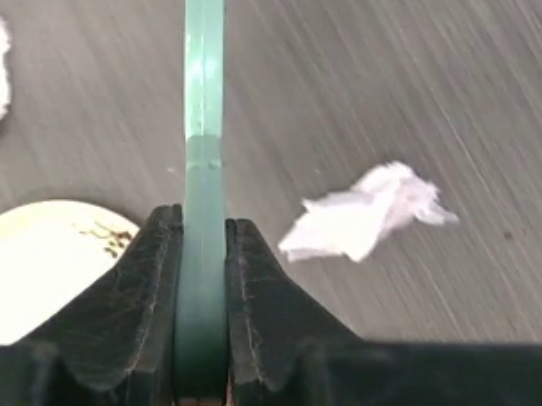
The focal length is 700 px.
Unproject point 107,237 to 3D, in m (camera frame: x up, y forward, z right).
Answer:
(-0.020, 0.402, -0.095)

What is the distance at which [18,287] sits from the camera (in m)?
0.404

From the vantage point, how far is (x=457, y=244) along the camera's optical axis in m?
0.407

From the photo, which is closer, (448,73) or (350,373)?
(350,373)

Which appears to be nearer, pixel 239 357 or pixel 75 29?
pixel 239 357

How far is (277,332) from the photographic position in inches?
3.31

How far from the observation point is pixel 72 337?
0.080 metres

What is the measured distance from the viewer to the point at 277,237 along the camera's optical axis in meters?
0.408

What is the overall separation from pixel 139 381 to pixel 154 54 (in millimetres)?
362

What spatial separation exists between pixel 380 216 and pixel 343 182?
3.2cm

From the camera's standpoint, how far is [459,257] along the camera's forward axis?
0.407 meters

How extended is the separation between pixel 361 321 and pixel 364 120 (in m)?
0.115

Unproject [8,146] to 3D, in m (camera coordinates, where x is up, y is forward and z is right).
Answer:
(0.034, 0.409, -0.159)

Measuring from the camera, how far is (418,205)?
40.0 centimetres

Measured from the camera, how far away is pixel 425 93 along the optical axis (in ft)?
1.331

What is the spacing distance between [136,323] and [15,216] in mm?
337

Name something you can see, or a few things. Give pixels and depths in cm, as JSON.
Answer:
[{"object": "green brush", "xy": [205, 36], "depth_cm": 16.4}]

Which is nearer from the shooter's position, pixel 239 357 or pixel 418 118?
pixel 239 357
